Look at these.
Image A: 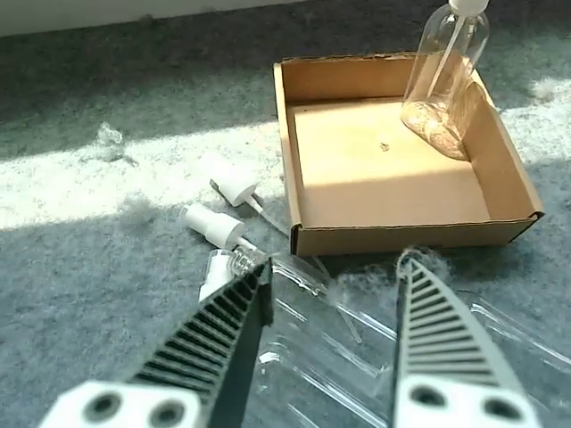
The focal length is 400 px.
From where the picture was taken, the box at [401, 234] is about 0.246 meters away.
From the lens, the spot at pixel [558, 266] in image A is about 0.268 meters away.
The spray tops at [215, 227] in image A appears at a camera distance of 0.264 meters.
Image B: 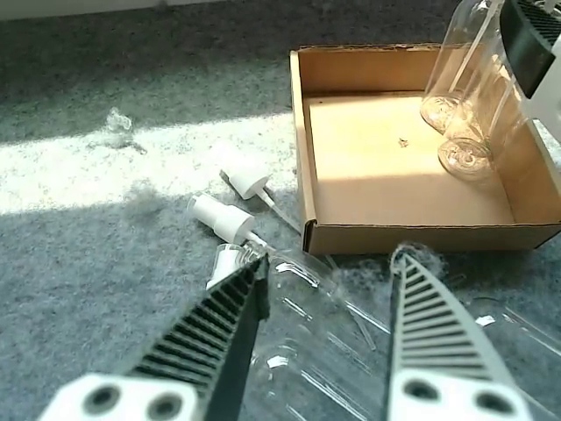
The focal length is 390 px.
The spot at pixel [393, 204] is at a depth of 0.272 meters.
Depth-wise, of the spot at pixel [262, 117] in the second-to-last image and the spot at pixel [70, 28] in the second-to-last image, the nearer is the spot at pixel [262, 117] in the second-to-last image.
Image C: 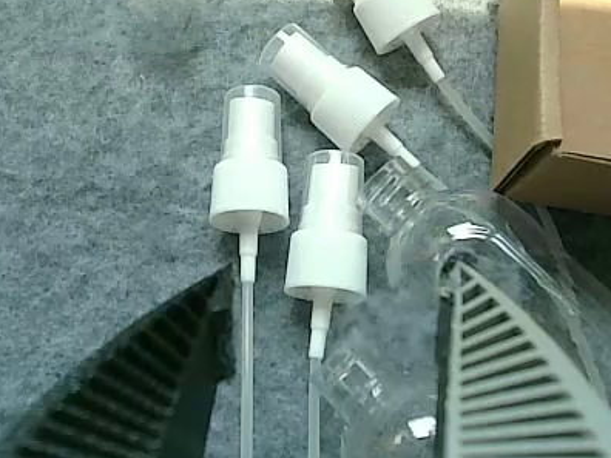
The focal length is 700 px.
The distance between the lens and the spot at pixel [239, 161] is 0.197 meters.
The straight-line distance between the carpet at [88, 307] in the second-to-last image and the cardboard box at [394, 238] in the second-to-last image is 0.187 meters.
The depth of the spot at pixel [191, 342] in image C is 0.116 meters.
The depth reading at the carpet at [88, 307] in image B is 0.238 meters.
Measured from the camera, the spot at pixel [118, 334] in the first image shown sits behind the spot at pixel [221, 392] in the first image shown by 0.162 meters.
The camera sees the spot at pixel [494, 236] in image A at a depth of 0.259 meters.
